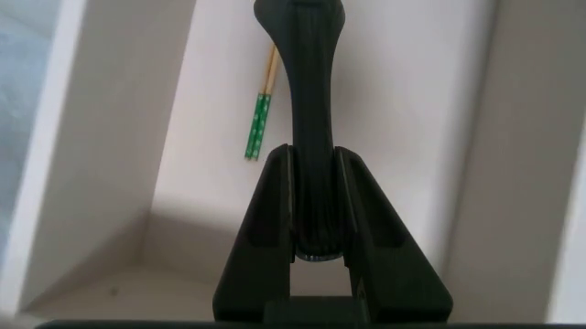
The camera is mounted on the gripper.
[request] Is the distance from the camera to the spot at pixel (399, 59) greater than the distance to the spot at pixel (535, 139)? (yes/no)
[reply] yes
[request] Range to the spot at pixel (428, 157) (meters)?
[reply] 0.329 meters
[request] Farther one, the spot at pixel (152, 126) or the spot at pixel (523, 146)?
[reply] the spot at pixel (152, 126)
